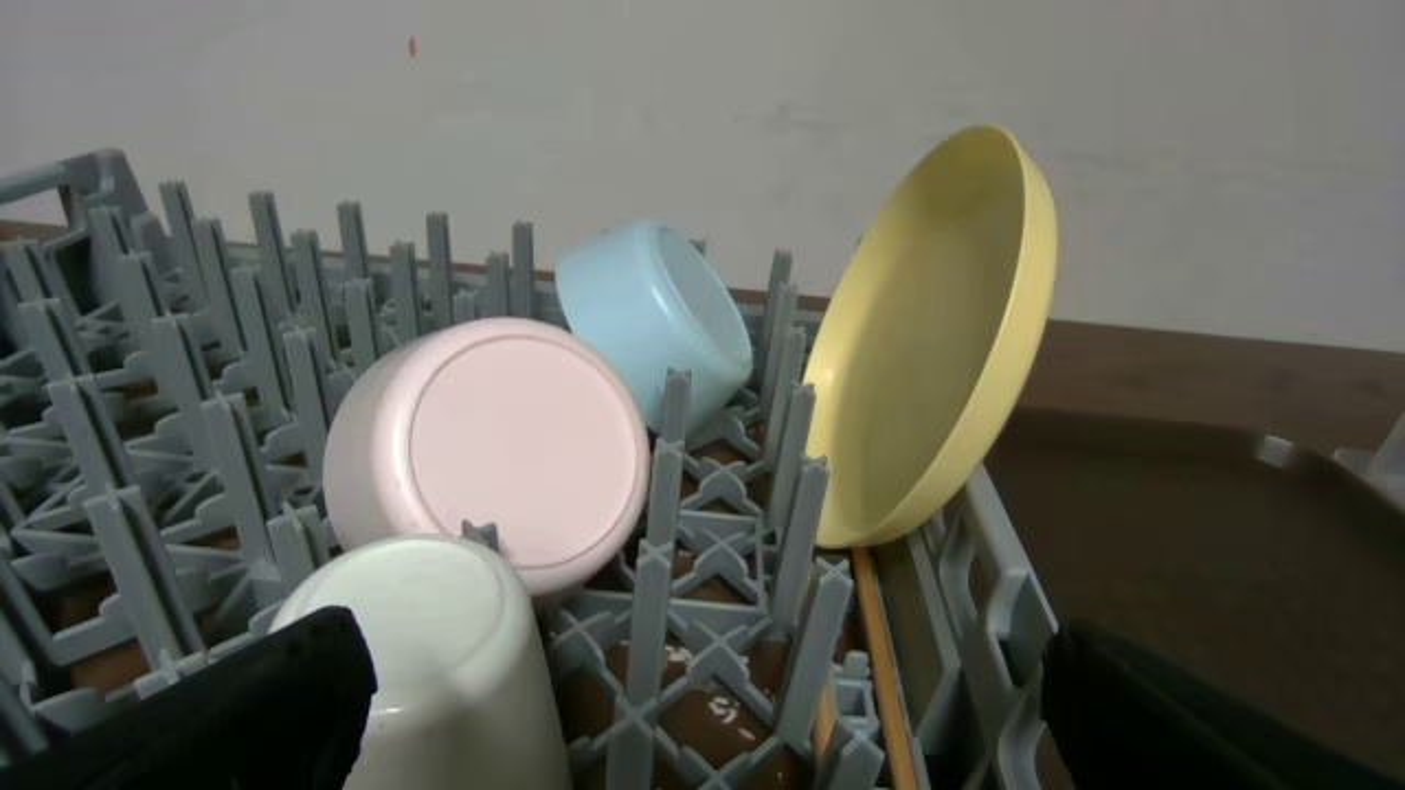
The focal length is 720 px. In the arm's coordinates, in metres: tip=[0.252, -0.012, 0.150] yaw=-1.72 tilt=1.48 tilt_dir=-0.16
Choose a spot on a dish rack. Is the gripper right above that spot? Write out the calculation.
Dish rack: pixel (192, 341)
Spot straight below the gripper: below the picture
Offset right in the picture ≈ -0.219 m
Offset up in the picture ≈ 0.215 m
Picture right, in the arm's axes = (cos(yaw), sin(yaw)) = (cos(-1.72), sin(-1.72)) = (-0.149, -0.989)
Picture up, in the arm's axes = (-sin(yaw), cos(yaw)) = (0.989, -0.149)
Move = offset right × picture right + offset up × picture up = -0.219 × (-0.149, -0.989) + 0.215 × (0.989, -0.149) = (0.245, 0.185) m
Goal = tip + move = (0.252, -0.012) + (0.245, 0.185) = (0.497, 0.173) m
Length of the move = √(0.245² + 0.185²) = 0.307 m
Lined up (within 0.02 m)? 0.307 ≥ 0.02, so no
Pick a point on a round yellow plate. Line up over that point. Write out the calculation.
Round yellow plate: pixel (938, 306)
Spot straight below the gripper: below the picture
Offset right in the picture ≈ 0.105 m
Offset up in the picture ≈ 0.224 m
Picture right, in the arm's axes = (cos(yaw), sin(yaw)) = (cos(-1.72), sin(-1.72)) = (-0.149, -0.989)
Picture up, in the arm's axes = (-sin(yaw), cos(yaw)) = (0.989, -0.149)
Move = offset right × picture right + offset up × picture up = 0.105 × (-0.149, -0.989) + 0.224 × (0.989, -0.149) = (0.206, -0.137) m
Goal = tip + move = (0.252, -0.012) + (0.206, -0.137) = (0.458, -0.149) m
Length of the move = √(0.206² + (-0.137)²) = 0.247 m
Lined up before moving (within 0.02 m)? 0.247 ≥ 0.02, so no
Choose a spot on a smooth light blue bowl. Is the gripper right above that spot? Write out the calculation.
Smooth light blue bowl: pixel (646, 299)
Spot straight below the gripper: below the picture
Offset right in the picture ≈ -0.022 m
Offset up in the picture ≈ 0.236 m
Picture right, in the arm's axes = (cos(yaw), sin(yaw)) = (cos(-1.72), sin(-1.72)) = (-0.149, -0.989)
Picture up, in the arm's axes = (-sin(yaw), cos(yaw)) = (0.989, -0.149)
Move = offset right × picture right + offset up × picture up = -0.022 × (-0.149, -0.989) + 0.236 × (0.989, -0.149) = (0.237, -0.013) m
Goal = tip + move = (0.252, -0.012) + (0.237, -0.013) = (0.489, -0.025) m
Length of the move = √(0.237² + (-0.013)²) = 0.237 m
Lined up (within 0.02 m)? 0.237 ≥ 0.02, so no
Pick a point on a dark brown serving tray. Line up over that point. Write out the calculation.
Dark brown serving tray: pixel (1208, 538)
Spot straight below the gripper: below the picture
Offset right in the picture ≈ 0.297 m
Offset up in the picture ≈ 0.232 m
Picture right, in the arm's axes = (cos(yaw), sin(yaw)) = (cos(-1.72), sin(-1.72)) = (-0.149, -0.989)
Picture up, in the arm's axes = (-sin(yaw), cos(yaw)) = (0.989, -0.149)
Move = offset right × picture right + offset up × picture up = 0.297 × (-0.149, -0.989) + 0.232 × (0.989, -0.149) = (0.185, -0.328) m
Goal = tip + move = (0.252, -0.012) + (0.185, -0.328) = (0.437, -0.340) m
Length of the move = √(0.185² + (-0.328)²) = 0.377 m
Lined up before moving (within 0.02 m)? 0.377 ≥ 0.02, so no
